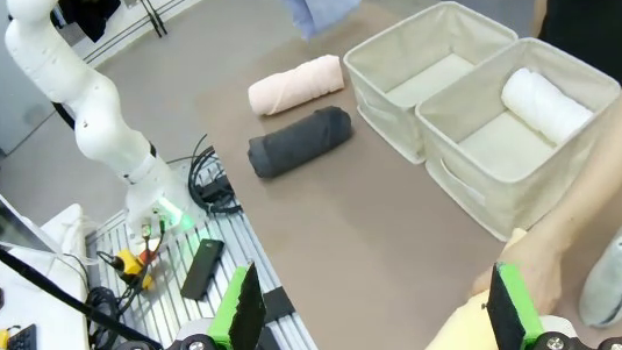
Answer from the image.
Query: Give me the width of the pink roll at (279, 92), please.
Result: The estimated width of the pink roll at (279, 92) is 0.08 metres.
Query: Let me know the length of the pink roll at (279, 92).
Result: Tip to tip, the pink roll at (279, 92) measures about 0.21 metres.
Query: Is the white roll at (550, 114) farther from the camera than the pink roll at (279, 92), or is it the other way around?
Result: For the white roll at (550, 114) versus the pink roll at (279, 92), the deeper object is the pink roll.
